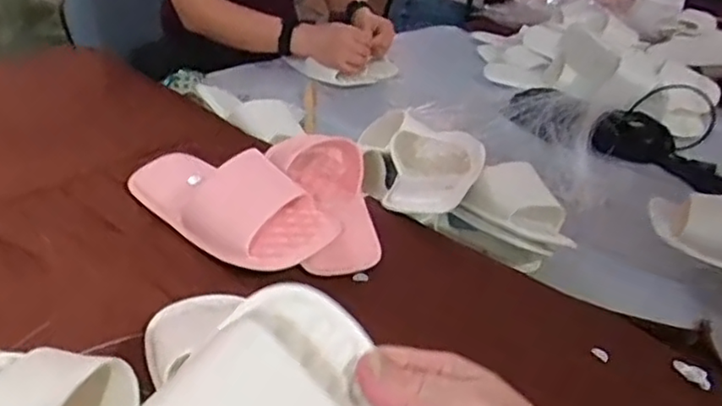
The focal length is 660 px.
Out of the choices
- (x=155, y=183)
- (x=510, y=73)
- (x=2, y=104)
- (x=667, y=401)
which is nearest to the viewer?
(x=667, y=401)

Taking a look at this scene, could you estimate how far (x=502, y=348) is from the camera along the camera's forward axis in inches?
21.43

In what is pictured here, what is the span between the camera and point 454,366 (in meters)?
0.319

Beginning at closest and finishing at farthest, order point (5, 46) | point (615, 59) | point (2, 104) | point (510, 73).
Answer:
point (2, 104) → point (615, 59) → point (510, 73) → point (5, 46)

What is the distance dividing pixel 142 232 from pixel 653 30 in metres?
1.441

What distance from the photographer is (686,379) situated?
20.04 inches

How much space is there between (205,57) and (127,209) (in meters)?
0.819

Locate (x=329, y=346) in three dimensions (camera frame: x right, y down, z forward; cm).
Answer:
(-1.5, 6.9, 31.8)

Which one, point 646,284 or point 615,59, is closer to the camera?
point 646,284

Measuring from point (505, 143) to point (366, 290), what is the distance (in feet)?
1.891

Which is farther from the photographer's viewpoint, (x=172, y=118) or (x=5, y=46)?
(x=5, y=46)

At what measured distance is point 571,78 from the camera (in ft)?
4.258

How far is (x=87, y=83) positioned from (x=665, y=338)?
2.242ft

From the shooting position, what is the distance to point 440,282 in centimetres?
58.9

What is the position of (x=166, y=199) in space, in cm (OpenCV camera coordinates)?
(-18.9, -0.4, 64.5)

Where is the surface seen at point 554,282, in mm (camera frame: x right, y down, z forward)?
(227, 93, 781)

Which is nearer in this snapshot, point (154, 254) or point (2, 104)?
point (154, 254)

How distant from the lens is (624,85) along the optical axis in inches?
48.90

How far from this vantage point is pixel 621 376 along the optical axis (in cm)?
51.1

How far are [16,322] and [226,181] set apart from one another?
20.9 cm

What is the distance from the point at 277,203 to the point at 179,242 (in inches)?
3.88

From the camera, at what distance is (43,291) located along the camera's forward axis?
536 mm

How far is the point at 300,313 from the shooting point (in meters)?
0.319
